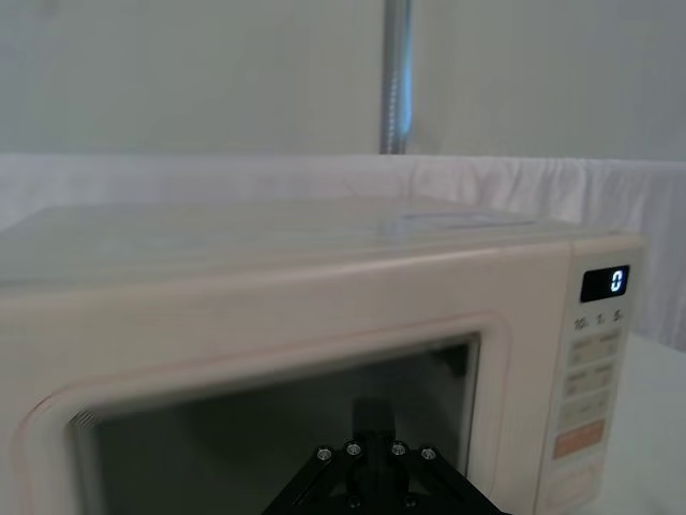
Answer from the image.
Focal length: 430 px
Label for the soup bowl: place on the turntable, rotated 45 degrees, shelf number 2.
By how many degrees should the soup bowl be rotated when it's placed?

45 degrees

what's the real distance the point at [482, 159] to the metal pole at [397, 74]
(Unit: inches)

approximately 11.4 inches

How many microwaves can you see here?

One

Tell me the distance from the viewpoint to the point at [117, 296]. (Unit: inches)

approximately 6.8 inches

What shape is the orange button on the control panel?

Rectangular

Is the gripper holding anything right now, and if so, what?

No, it's holding nothing

